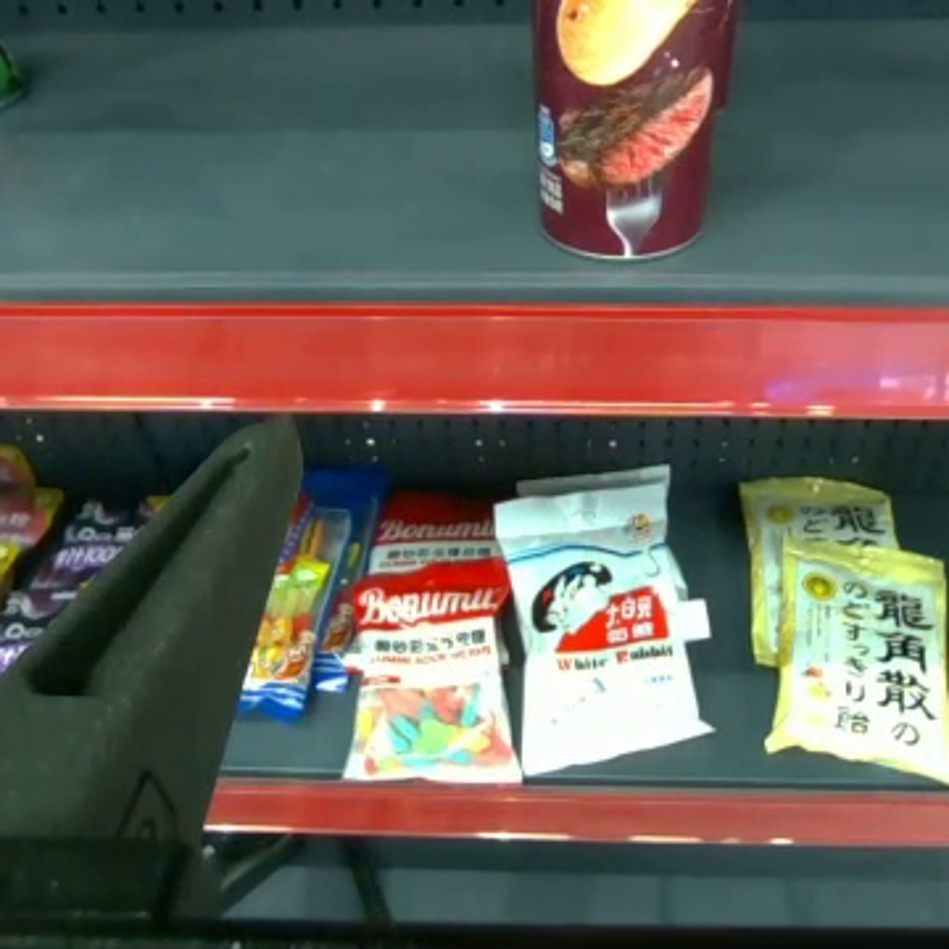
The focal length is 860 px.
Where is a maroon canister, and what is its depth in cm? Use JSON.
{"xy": [631, 133], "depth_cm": 28.9}
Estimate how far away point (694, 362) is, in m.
0.313
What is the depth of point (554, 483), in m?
0.747
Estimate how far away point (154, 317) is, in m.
0.313
